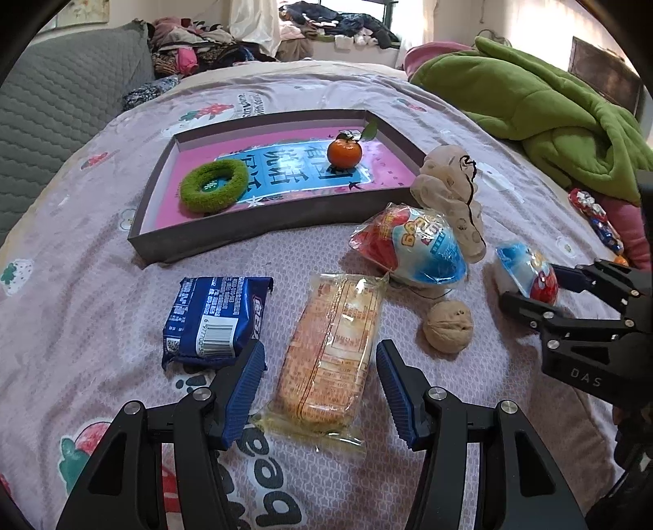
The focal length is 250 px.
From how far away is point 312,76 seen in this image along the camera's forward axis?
58.3 centimetres

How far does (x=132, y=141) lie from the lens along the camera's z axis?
33.6 cm

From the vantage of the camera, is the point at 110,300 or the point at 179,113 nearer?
the point at 110,300

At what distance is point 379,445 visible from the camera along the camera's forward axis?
4.02 inches

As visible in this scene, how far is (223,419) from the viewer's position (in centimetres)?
6.7

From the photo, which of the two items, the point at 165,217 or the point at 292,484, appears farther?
the point at 165,217

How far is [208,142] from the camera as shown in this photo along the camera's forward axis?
299mm

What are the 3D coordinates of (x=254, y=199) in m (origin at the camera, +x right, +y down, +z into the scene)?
(-0.065, -0.077, 0.226)

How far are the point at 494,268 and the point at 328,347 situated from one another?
149mm

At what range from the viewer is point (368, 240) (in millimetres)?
158

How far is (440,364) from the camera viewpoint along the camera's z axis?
0.429 ft

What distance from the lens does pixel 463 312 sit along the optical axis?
0.431 ft

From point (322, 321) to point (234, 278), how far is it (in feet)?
0.204

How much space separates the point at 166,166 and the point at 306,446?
325 mm

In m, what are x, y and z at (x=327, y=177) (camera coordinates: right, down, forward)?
(0.005, -0.109, 0.252)

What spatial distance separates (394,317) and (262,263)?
0.099 metres

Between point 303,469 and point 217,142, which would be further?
point 217,142

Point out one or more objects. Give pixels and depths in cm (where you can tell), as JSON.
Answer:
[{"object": "tray", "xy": [196, 240], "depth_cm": 17.8}, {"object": "green ring", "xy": [214, 185]}, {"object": "biscuit packet", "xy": [332, 346], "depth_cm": 11.4}]
